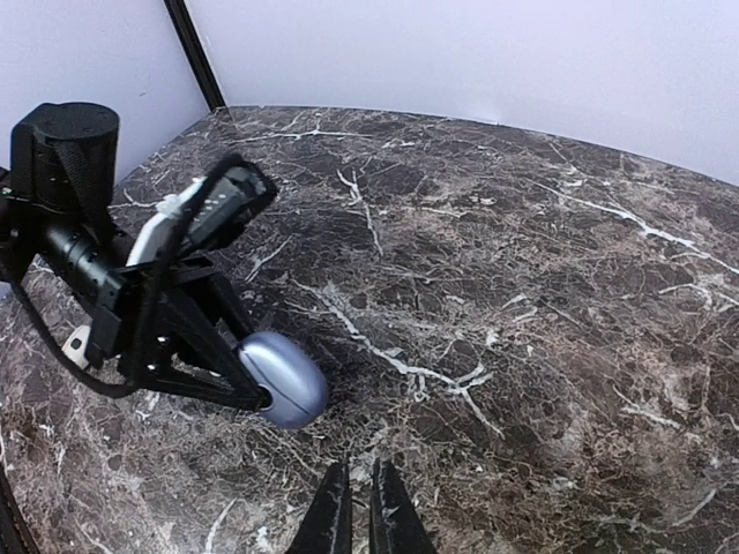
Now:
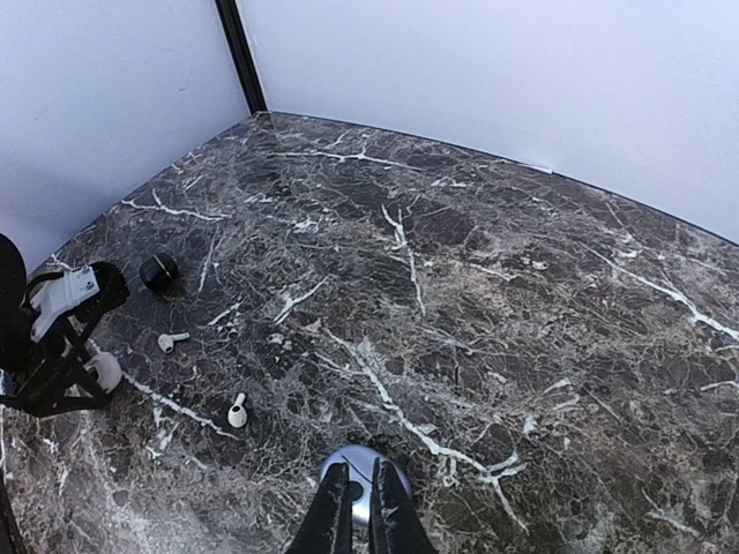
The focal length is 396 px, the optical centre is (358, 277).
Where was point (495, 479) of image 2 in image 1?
[464, 390]
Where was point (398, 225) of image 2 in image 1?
[353, 184]
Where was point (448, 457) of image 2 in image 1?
[416, 375]
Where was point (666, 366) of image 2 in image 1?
[621, 275]
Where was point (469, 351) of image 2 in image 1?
[426, 280]
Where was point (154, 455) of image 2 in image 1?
[143, 416]
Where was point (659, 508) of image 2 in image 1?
[634, 403]
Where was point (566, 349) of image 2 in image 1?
[519, 268]
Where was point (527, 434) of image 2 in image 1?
[490, 346]
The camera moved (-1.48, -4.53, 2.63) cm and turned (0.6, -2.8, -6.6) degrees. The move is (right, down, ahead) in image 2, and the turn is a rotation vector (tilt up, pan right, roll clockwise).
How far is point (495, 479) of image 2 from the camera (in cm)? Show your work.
In image 1: (464, 390)
Lens distortion: too large to triangulate
Depth by eye ≈ 23.1 cm
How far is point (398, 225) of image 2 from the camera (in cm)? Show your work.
In image 1: (353, 184)
Lens distortion: small
Corrected for the turn = (353, 184) rotated by (-0.6, 2.8, 6.6) degrees = (383, 189)
Parallax in y = 189 - 225 = -36 px
Pixels from centre = 189 - 277 = -88 px
Depth = (focal length * move down - pixels from centre * move ahead) / parallax = (396 * (-4.53) - (-88) * 2.63) / (-36) = (-1793.88 - (-231.44)) / (-36) = -1562.44 / (-36) = 43.4 cm
